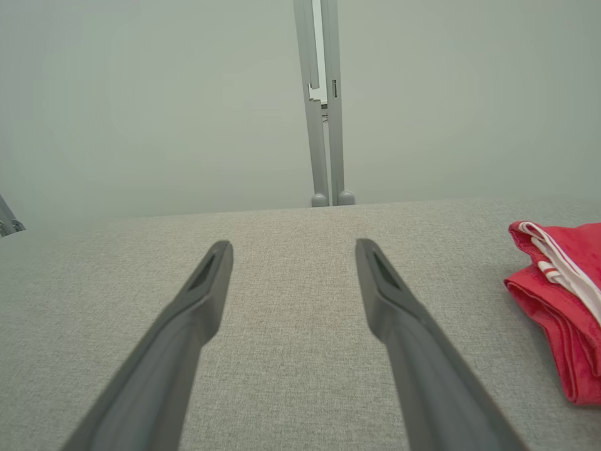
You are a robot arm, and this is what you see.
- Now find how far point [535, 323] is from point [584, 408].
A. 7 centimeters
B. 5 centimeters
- A
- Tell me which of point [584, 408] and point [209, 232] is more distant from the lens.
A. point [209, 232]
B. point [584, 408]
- A
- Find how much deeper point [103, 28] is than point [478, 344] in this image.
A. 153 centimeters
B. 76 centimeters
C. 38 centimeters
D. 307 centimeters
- C
